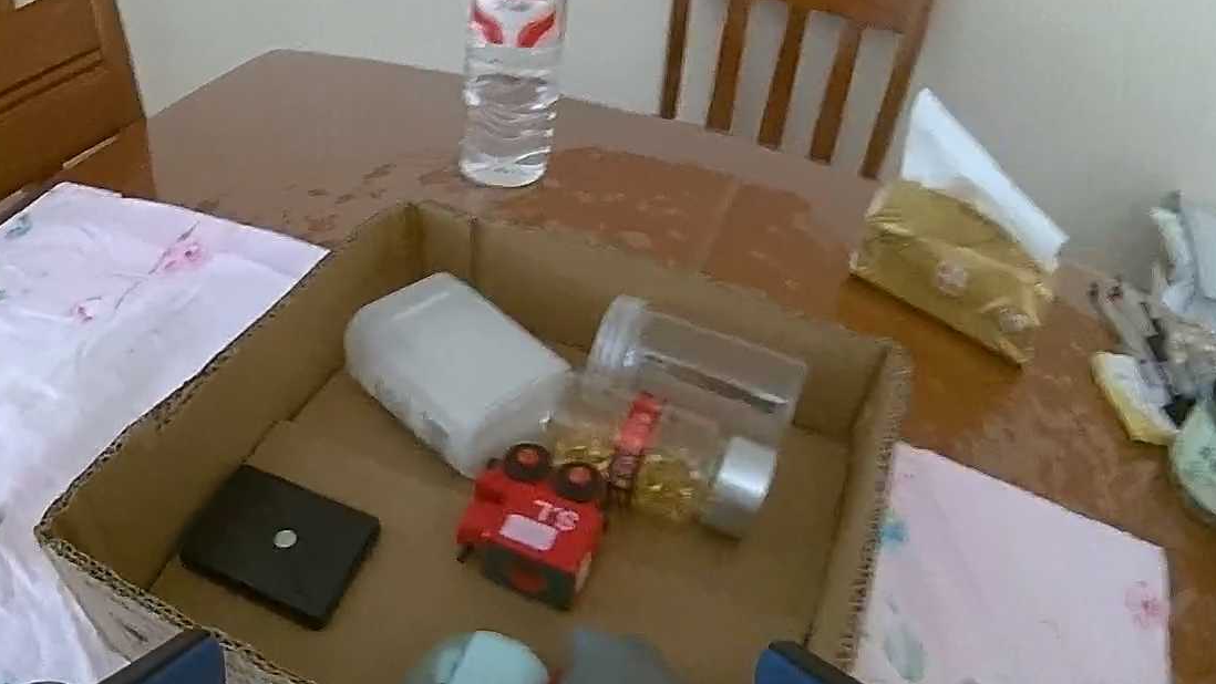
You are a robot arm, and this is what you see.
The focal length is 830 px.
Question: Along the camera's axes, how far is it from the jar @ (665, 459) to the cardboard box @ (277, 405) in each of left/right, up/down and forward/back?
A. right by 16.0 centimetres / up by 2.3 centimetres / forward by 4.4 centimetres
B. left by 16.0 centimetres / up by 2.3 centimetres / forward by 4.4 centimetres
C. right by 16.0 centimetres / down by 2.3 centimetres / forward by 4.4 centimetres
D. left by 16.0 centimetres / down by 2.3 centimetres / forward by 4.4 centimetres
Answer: B.

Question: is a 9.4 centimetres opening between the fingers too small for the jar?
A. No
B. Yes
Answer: A.

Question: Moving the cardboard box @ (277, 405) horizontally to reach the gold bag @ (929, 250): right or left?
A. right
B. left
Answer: A.

